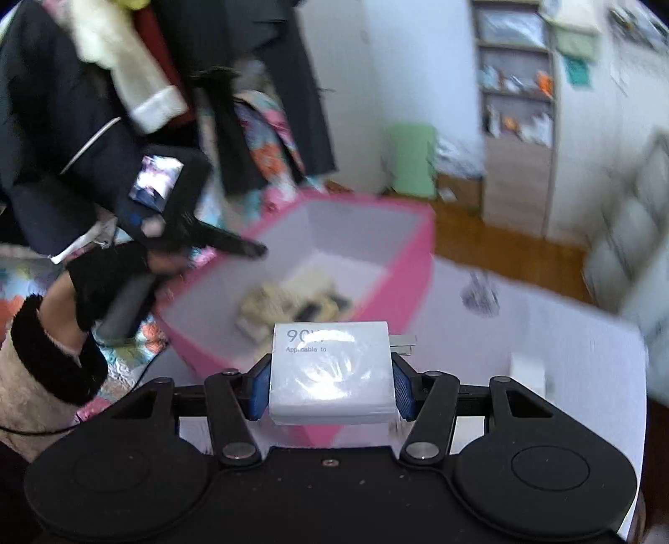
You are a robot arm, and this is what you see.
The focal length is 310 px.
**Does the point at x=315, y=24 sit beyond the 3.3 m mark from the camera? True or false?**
False

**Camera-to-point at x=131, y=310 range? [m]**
Estimated at 0.243 m.

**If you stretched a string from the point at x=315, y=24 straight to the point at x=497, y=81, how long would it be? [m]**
About 1.153 m.

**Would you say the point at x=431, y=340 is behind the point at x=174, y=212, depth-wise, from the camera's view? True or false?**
True

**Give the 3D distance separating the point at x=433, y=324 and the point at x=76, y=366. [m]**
Approximately 0.398 m.

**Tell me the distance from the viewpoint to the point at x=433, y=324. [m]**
Maybe 0.363 m.

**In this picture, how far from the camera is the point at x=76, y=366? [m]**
The camera is 0.220 m from the point at x=76, y=366.

